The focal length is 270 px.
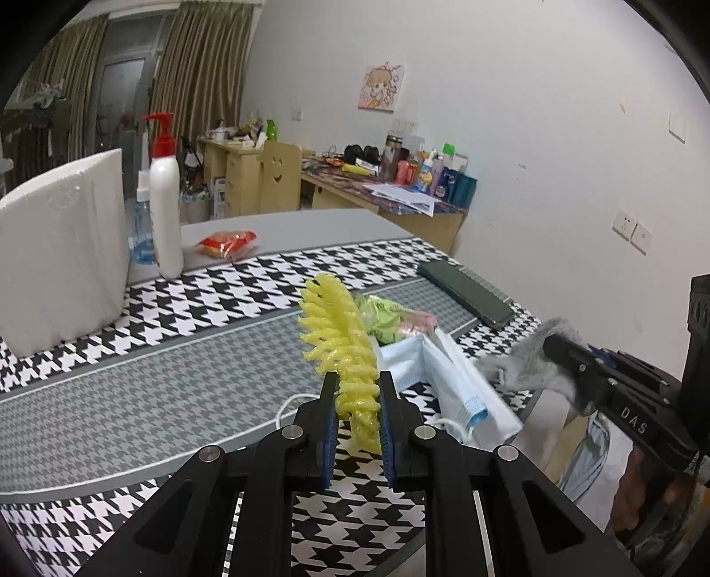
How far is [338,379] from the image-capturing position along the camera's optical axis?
11.1 centimetres

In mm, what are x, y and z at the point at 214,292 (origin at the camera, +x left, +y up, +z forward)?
(161, 19, 280)

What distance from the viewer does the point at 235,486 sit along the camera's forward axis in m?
0.065

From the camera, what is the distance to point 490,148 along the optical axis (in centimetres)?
91.0

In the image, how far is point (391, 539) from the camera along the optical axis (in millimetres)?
127

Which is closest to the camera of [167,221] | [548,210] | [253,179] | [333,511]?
[333,511]

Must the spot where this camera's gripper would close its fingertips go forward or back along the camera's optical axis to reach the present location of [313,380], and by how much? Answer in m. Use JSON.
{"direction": "forward", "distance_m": 0.091}

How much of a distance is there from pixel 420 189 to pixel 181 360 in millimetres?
1129

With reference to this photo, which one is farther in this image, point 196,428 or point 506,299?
point 506,299

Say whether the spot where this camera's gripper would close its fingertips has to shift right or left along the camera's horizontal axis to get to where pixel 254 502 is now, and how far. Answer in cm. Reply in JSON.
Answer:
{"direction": "left", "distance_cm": 2.5}

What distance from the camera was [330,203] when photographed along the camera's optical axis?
90.4 centimetres

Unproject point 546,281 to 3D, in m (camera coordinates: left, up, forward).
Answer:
(-0.764, 0.112, 0.908)

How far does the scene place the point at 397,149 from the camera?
3.530ft

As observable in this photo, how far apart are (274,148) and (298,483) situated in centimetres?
127.8

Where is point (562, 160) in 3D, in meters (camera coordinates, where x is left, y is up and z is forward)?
(-0.782, 0.567, 0.704)

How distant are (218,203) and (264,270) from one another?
91.55 inches

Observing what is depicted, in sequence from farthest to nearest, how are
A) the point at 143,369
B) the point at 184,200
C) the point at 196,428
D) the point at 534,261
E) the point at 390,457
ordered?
1. the point at 184,200
2. the point at 534,261
3. the point at 143,369
4. the point at 196,428
5. the point at 390,457

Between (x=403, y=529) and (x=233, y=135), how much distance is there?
9.873ft

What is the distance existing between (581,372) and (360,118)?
1705 millimetres

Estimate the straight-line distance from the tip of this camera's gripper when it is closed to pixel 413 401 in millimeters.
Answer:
115

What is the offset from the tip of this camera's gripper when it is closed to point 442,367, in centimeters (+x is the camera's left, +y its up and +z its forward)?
(-6.7, -1.1, 7.4)

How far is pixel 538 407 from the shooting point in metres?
0.242

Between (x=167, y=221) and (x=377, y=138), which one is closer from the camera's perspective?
(x=167, y=221)

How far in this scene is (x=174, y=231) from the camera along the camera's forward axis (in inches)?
9.93

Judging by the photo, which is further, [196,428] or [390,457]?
[196,428]

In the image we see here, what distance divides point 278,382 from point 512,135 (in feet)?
3.940

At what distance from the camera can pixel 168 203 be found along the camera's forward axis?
0.229m
